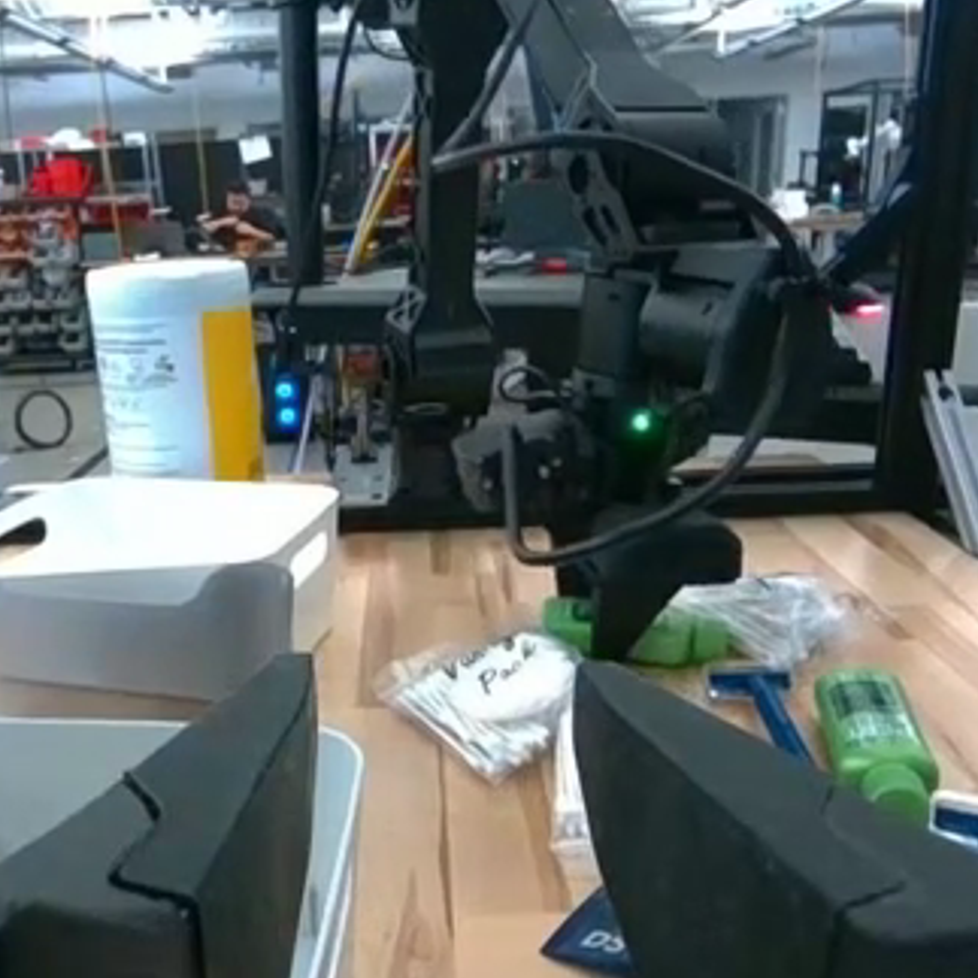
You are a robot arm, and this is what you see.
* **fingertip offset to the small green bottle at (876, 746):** right 18.2 centimeters, down 14.4 centimeters and forward 21.6 centimeters
